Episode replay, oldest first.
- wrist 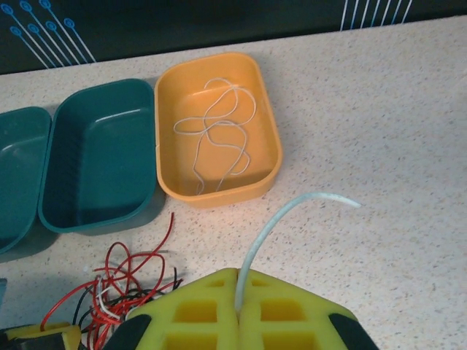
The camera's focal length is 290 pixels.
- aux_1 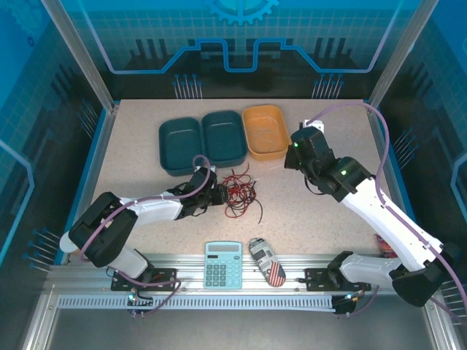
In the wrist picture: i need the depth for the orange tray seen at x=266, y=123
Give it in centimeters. 41.8 cm
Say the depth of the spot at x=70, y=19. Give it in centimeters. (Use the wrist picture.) 51.6 cm
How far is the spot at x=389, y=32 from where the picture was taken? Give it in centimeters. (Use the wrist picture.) 51.2 cm
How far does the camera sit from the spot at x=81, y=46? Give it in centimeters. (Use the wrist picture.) 56.6 cm
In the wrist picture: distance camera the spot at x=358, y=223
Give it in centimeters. 36.9 cm
